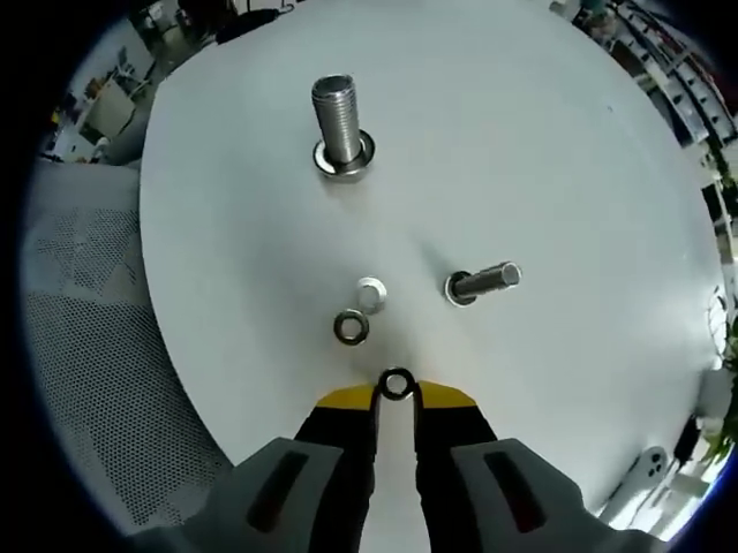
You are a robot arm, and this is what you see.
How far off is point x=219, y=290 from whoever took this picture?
131 millimetres
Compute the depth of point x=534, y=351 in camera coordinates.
131 millimetres
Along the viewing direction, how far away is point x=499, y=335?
132 millimetres
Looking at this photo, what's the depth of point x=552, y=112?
163 millimetres
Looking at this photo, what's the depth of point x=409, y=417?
125 millimetres
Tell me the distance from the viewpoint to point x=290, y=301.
132 millimetres
